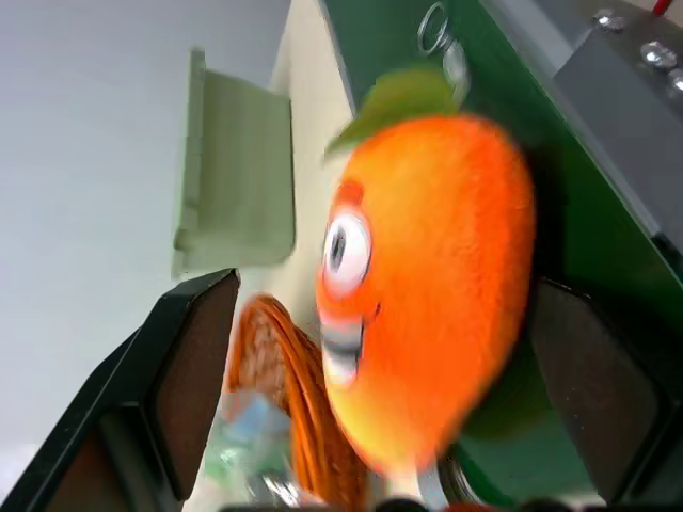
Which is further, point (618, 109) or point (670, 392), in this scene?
point (618, 109)

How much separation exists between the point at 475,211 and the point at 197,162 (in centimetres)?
42.6

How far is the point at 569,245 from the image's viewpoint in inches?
3.77

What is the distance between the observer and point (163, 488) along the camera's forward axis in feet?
0.222

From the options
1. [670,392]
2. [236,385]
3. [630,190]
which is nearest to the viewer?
[670,392]

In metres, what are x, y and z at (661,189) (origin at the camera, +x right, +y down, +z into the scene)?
(0.057, -0.012, 0.074)

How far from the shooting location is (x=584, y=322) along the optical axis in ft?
0.252

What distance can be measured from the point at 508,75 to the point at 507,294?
67 mm

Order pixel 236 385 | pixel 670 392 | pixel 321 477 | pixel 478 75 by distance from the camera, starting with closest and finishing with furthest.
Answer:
pixel 670 392
pixel 478 75
pixel 321 477
pixel 236 385

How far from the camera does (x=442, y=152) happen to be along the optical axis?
3.63 inches

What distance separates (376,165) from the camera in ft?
0.352

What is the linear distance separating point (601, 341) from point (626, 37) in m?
0.069

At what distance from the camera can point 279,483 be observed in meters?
0.251

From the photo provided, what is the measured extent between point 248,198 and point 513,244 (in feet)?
1.364

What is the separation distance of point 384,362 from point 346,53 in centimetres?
19.3

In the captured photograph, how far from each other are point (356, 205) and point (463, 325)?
4.2 cm

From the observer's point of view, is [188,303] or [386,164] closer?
[188,303]

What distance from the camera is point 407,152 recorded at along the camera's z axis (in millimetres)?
99

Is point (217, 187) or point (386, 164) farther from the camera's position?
point (217, 187)

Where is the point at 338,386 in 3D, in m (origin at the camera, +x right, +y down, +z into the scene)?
(-0.001, 0.035, 0.113)

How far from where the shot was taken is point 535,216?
0.093 m

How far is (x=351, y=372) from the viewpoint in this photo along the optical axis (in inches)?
4.25

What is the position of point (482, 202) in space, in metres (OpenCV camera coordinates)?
(0.030, -0.012, 0.088)
